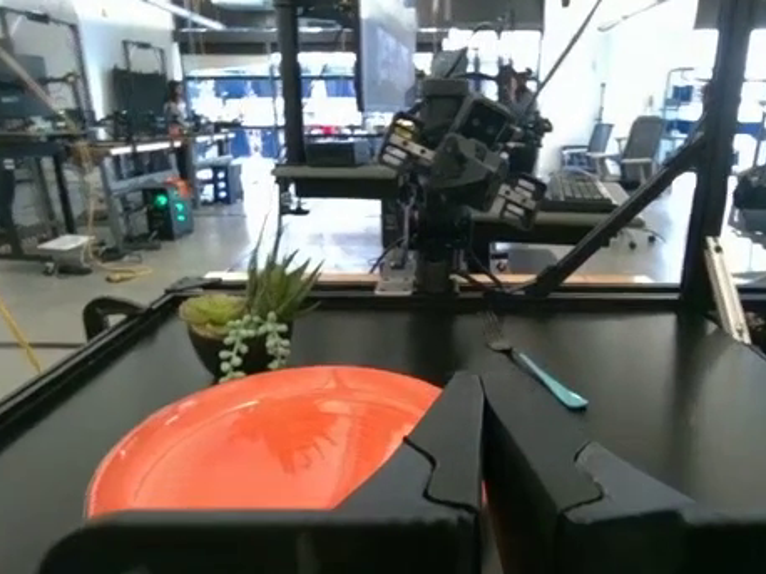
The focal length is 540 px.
The along-axis distance from the fingertips to the plate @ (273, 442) works out to 26.3 cm.
In the tool frame, the plate's up/down displacement from the approach line is 18.8 cm down.
With the gripper as reference, the plate sits to the left.
